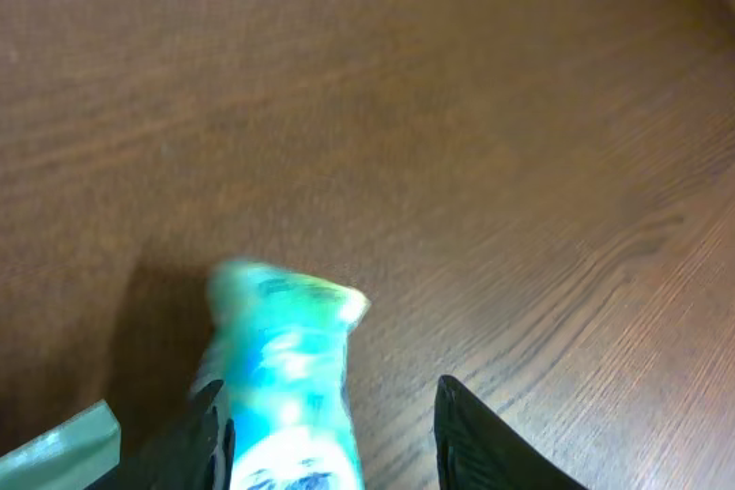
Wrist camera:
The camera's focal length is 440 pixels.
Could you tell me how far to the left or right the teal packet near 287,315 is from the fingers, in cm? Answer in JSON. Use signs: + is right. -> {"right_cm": -1.4}
